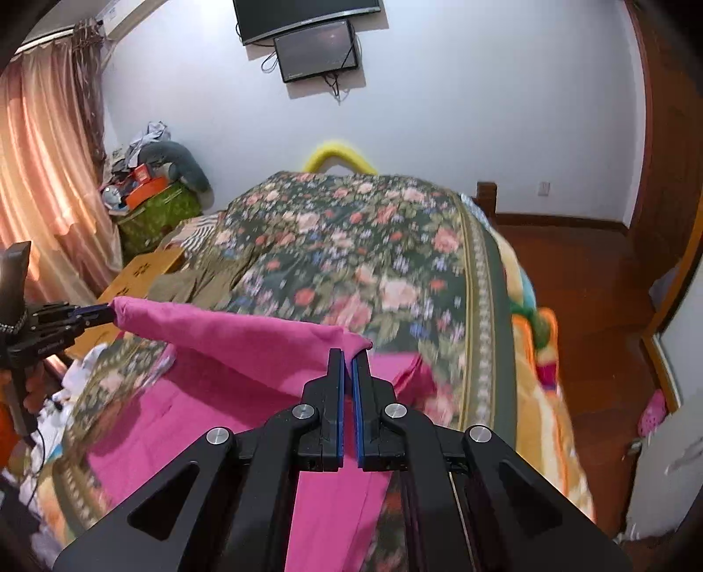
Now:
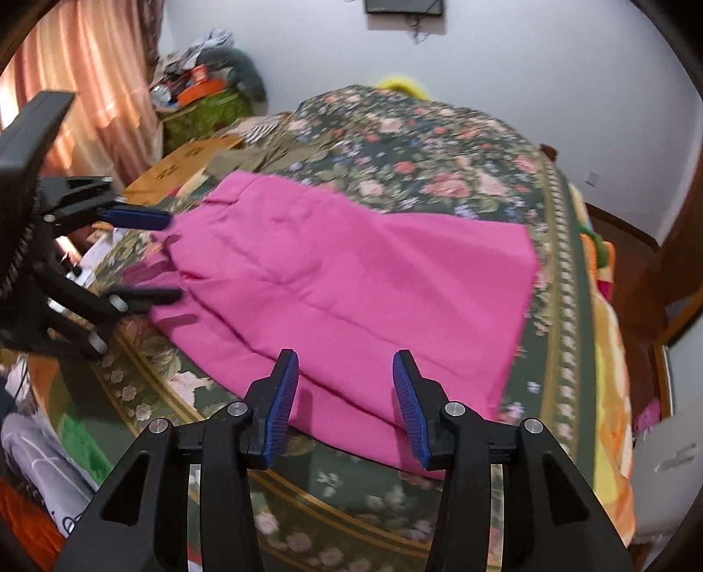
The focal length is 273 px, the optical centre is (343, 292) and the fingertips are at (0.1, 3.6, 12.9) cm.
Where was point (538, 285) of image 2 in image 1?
[442, 419]
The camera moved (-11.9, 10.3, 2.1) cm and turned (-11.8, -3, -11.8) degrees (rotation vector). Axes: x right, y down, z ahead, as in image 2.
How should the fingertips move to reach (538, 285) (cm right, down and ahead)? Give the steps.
Same point in image 1: (442, 419)
Lens distortion: too large to triangulate
Depth by eye ≈ 23.4 cm
Right of the camera ≈ 20.6 cm
Down from the camera ≈ -0.7 cm
Offset = (right, down, depth) - fingertips = (20.6, -0.7, 23.4) - (0.1, 3.6, 12.9) = (20.5, -4.3, 10.5) cm
Between the fingers? no
